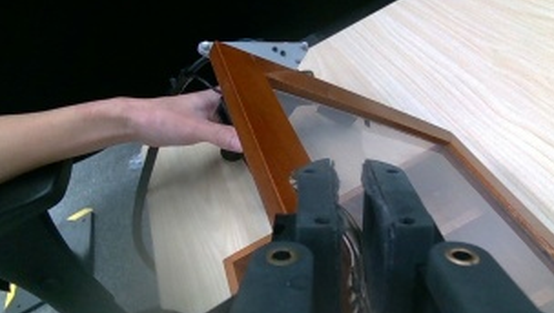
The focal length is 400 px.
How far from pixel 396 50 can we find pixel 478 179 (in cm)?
23.7

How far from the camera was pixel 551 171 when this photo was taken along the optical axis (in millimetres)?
304

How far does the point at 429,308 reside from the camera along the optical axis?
2.84 inches

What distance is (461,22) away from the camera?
0.465m

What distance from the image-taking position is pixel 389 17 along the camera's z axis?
0.531 metres

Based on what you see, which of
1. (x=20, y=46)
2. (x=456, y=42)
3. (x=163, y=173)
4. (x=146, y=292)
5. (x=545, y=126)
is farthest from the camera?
(x=146, y=292)

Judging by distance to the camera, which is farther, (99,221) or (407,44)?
(99,221)

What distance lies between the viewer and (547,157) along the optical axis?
0.313m

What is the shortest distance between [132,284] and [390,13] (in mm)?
1232

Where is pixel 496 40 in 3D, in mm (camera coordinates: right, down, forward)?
(244, -129, 422)

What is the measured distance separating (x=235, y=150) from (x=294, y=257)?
293mm

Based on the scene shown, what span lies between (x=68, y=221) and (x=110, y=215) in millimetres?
223

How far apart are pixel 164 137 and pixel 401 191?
32.5 centimetres

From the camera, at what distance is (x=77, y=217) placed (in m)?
1.731

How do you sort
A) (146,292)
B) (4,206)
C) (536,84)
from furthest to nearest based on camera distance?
1. (146,292)
2. (4,206)
3. (536,84)

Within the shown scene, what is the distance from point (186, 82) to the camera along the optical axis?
1.327 ft

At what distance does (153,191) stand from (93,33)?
0.358 meters

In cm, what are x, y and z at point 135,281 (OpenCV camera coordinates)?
(-47.7, 42.6, 138.1)

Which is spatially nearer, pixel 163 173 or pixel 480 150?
pixel 480 150

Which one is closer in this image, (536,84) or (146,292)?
(536,84)

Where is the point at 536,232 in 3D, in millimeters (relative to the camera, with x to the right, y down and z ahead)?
(180, 52, 256)

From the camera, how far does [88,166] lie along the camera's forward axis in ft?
6.444

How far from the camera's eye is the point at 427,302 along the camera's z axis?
7.3cm
